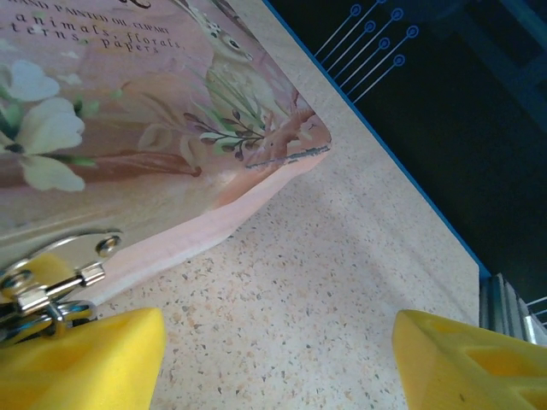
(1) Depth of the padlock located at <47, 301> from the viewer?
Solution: 0.060 meters
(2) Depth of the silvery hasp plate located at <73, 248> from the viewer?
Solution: 0.059 meters
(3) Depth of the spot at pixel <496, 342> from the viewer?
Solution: 0.070 meters
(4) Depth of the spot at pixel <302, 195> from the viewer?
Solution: 0.276 meters
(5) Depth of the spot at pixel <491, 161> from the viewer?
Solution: 0.497 meters
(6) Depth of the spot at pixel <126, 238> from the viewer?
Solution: 0.072 meters
